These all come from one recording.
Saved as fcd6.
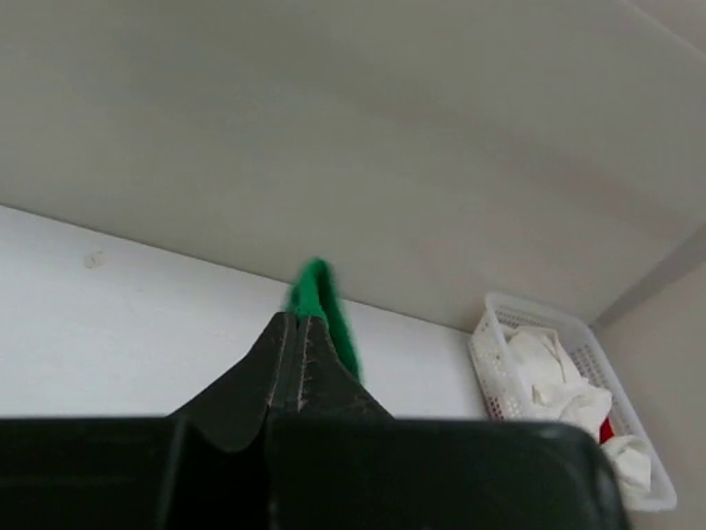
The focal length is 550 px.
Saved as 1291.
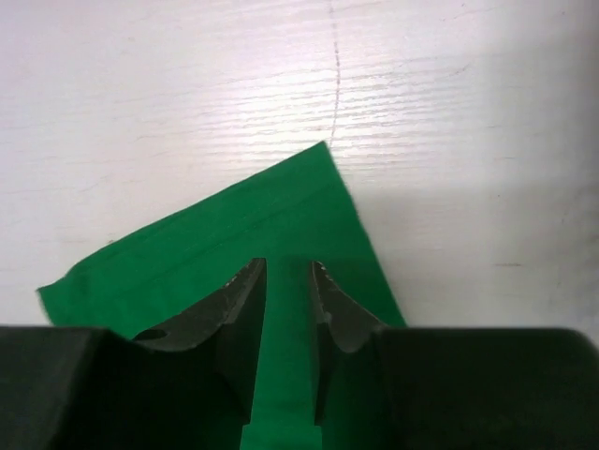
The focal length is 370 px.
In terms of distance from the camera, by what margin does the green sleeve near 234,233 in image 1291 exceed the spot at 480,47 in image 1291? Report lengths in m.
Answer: 0.032
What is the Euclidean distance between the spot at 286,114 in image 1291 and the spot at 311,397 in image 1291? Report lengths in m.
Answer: 0.141
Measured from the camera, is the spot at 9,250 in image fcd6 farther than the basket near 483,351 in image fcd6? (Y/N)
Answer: N
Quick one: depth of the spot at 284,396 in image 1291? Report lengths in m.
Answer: 0.190
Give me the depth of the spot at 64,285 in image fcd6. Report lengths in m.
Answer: 0.634
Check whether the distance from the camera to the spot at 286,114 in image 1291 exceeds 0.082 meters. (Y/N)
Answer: Y
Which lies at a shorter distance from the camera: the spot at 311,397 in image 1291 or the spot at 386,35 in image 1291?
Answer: spot at 386,35 in image 1291
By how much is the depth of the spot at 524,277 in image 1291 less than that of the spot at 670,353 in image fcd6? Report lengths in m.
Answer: 0.738
